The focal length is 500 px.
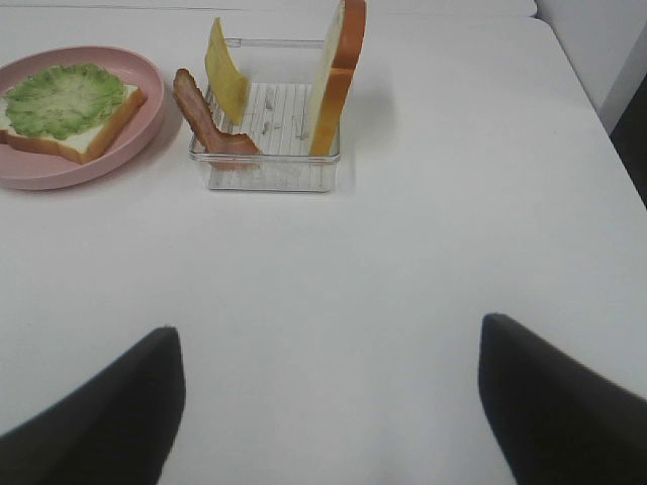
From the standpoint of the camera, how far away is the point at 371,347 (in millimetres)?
374

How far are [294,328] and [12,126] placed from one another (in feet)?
1.137

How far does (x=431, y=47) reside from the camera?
0.630 m

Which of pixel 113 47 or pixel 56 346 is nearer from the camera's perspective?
pixel 56 346

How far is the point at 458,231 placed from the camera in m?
0.444

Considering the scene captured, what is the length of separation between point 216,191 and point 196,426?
0.708ft

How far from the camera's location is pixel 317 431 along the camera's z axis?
0.335 meters

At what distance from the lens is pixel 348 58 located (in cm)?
41.4

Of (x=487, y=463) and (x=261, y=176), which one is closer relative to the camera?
(x=487, y=463)

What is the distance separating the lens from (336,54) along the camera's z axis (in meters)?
0.414

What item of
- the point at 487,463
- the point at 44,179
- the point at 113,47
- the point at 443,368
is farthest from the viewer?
the point at 113,47

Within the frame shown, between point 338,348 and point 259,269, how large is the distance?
96 mm

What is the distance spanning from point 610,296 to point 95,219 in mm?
436

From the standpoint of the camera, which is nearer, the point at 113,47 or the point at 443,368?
the point at 443,368

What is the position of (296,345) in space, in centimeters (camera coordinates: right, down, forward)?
(-2.0, 9.0, 37.4)

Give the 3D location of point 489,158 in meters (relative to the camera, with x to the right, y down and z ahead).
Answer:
(0.166, -0.065, 0.505)

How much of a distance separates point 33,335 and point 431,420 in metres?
0.294

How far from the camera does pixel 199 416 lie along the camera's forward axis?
342mm

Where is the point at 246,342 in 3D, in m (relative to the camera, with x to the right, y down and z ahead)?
(-0.057, 0.088, 0.376)

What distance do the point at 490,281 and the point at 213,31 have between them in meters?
0.358

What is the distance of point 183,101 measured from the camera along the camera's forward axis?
430mm

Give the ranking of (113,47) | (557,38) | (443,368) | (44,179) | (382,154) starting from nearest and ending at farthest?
(443,368) < (44,179) < (382,154) < (113,47) < (557,38)

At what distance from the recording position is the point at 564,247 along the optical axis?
17.07 inches
